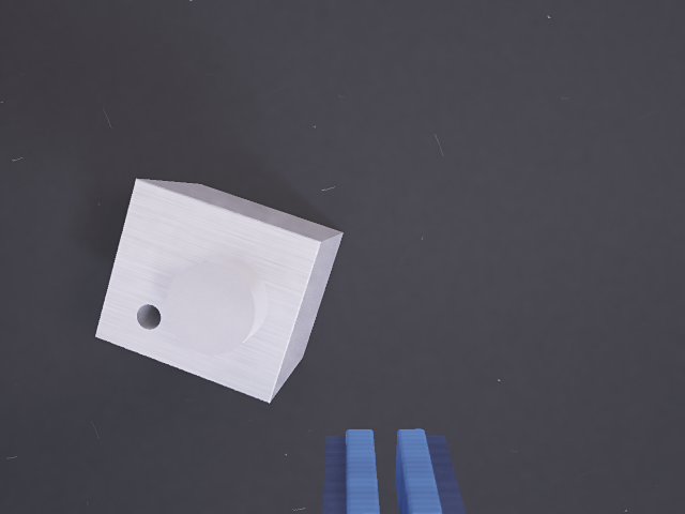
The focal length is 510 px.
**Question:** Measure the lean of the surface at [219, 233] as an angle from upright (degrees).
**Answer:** 90

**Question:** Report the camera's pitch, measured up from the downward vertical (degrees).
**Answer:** 10

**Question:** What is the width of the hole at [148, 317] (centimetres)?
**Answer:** 1.1

